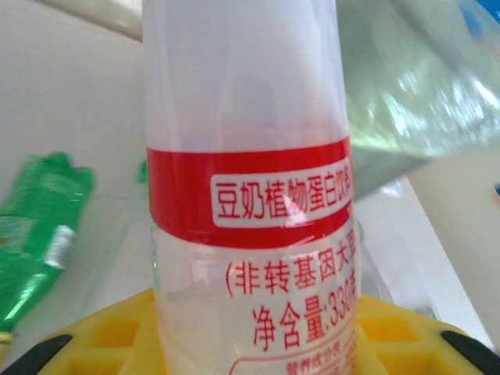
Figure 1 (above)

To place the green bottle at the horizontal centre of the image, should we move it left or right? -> right
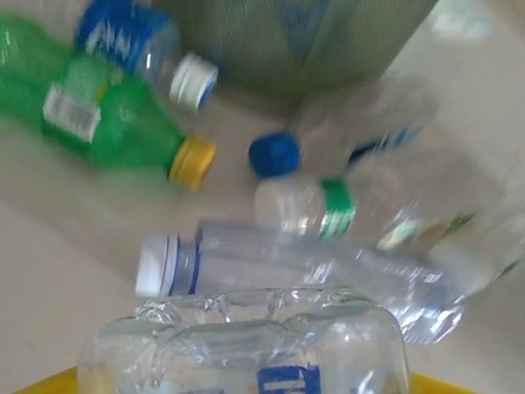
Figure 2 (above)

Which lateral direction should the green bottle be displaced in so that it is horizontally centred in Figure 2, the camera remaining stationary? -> right
